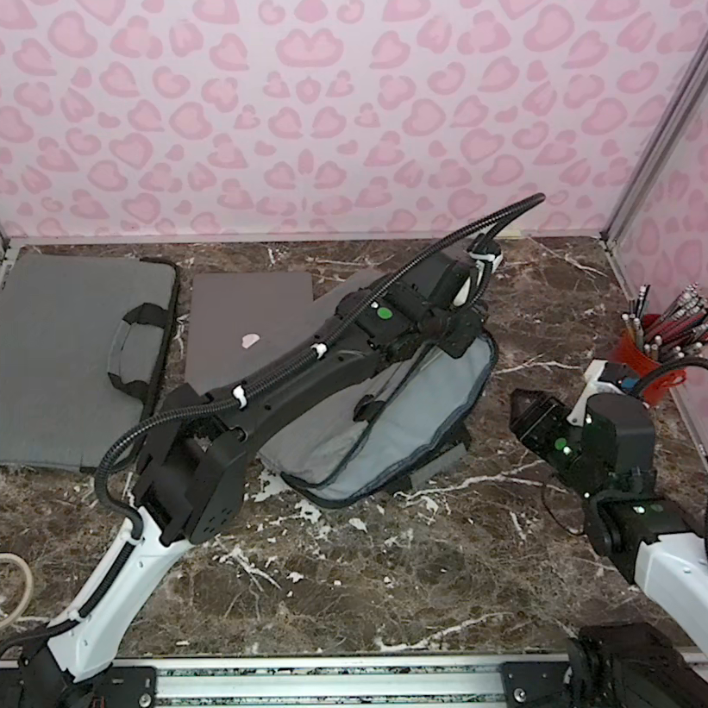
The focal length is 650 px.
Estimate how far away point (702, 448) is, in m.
1.01
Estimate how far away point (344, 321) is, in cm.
64.5
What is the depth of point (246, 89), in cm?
104.0
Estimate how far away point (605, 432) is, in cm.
63.3
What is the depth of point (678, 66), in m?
1.01
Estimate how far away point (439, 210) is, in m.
1.24
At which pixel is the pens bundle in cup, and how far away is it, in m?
(673, 332), 0.922 m
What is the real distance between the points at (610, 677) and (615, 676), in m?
0.01
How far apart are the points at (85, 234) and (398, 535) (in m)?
0.81
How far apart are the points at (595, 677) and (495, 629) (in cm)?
14.8
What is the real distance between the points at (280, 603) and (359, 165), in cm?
71.9
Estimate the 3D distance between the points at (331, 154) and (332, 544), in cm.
64.3
